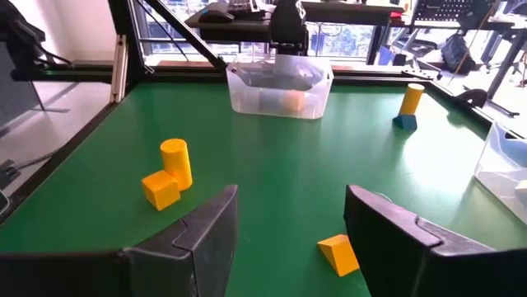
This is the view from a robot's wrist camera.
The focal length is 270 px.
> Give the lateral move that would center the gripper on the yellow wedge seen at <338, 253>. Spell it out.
Two inches to the right.
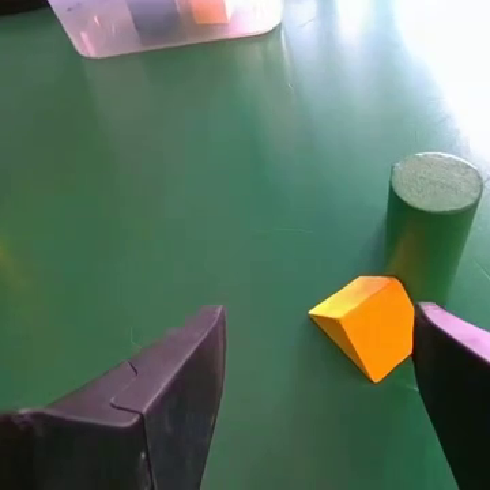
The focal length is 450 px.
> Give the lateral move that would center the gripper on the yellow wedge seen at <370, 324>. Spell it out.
One inch to the right.
